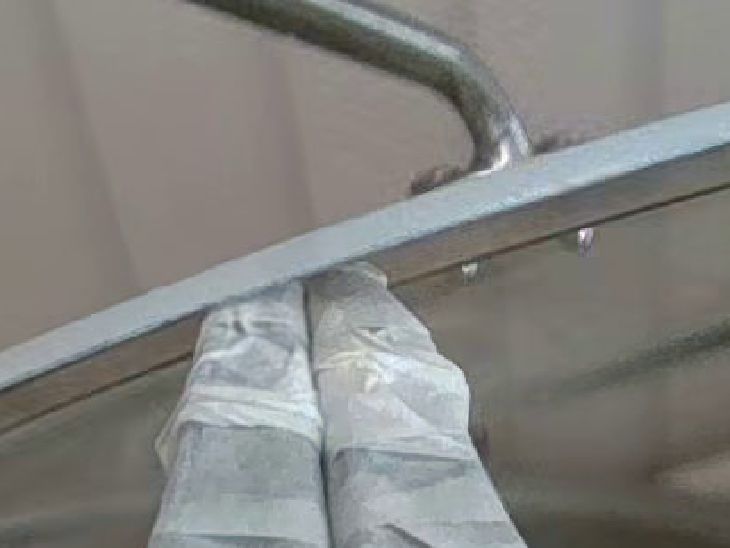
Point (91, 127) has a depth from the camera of 41.6 cm.
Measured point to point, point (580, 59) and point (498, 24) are 4.1 cm apart.
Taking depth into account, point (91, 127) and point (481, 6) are 15.2 cm apart.
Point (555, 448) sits 54.5 cm from the camera.
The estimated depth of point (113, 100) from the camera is 41.4 cm.
